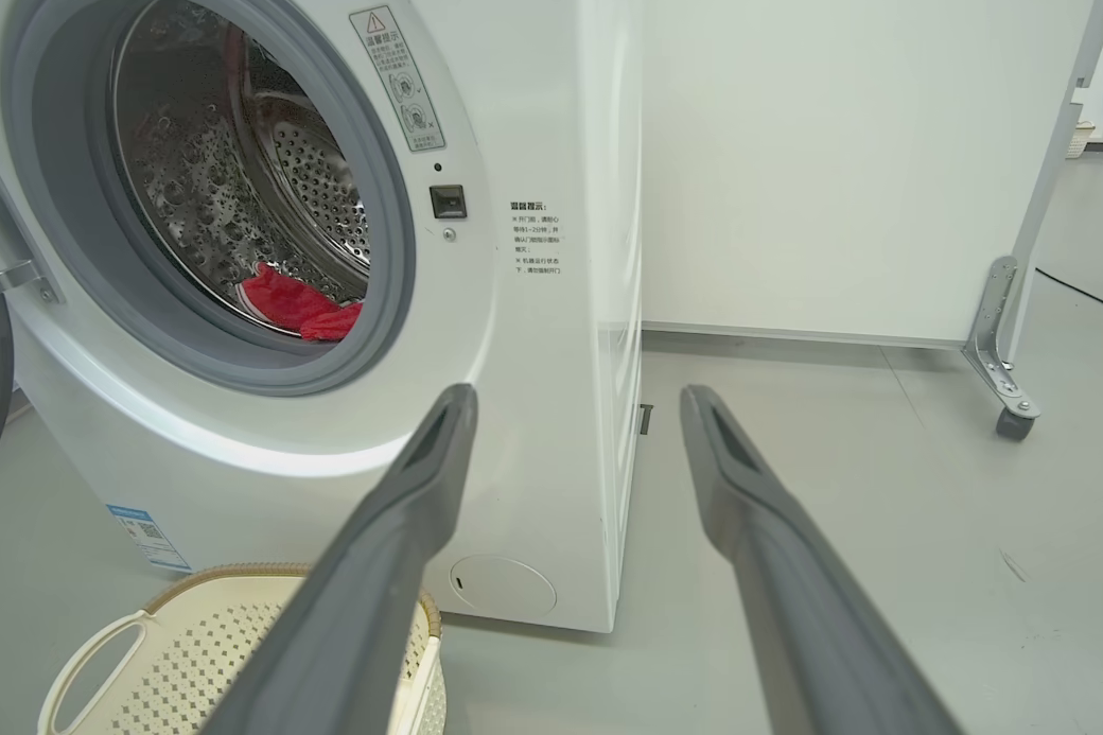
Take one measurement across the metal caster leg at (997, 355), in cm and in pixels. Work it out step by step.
Actual span ≈ 23.6 cm
Opposite edges: (986, 282), (1010, 439)
Apparent span = √((1010 − 986)² + (439 − 282)²) = 159 px
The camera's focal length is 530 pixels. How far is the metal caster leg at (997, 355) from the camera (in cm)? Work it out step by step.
Distance from the camera = focal length × actual span / apparent span = 530 × 23.6 / 159 = 78.7 cm
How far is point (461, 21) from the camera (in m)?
0.254
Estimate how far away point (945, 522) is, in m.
0.630
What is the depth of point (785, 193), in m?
0.779
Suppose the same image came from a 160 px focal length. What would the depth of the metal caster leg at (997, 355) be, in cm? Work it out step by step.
Distance from the camera = focal length × actual span / apparent span = 160 × 23.6 / 159 = 23.7 cm
